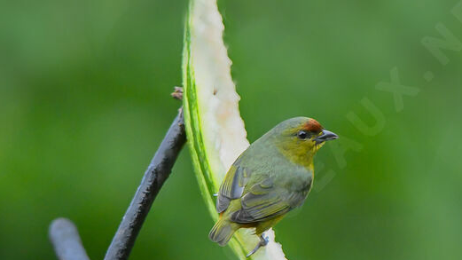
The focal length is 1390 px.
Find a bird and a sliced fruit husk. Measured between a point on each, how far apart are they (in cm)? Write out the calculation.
Bird: at (268, 180), depth ~ 87.6 cm
Sliced fruit husk: at (228, 143), depth ~ 88.0 cm
Difference in the image plane ~ 3.5 cm
Depth difference = 88.0 - 87.6 = 0.4 cm
Straight-line distance = sqrt(difference in the image plane**2 + depth difference**2) = sqrt(3.5**2 + 0.4**2) = 3.5 cm
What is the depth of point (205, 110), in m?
0.837
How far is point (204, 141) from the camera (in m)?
0.841
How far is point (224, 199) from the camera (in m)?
0.865
